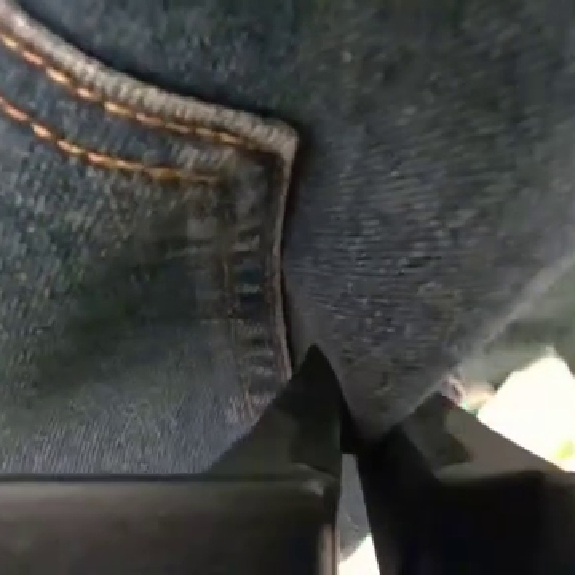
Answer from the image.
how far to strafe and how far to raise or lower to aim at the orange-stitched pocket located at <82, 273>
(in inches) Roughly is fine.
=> left by 2 and up by 1
